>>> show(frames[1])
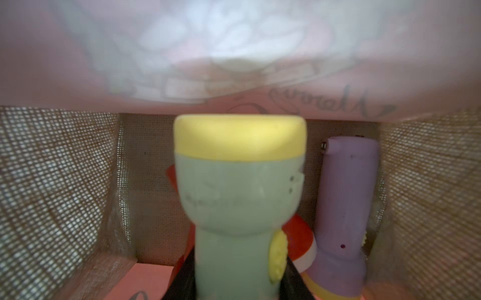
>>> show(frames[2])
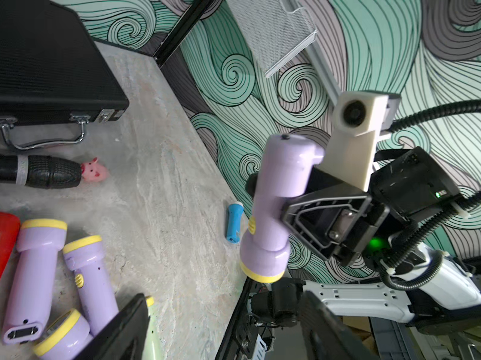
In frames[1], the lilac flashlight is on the right.
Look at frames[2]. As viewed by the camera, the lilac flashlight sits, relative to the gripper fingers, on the left.
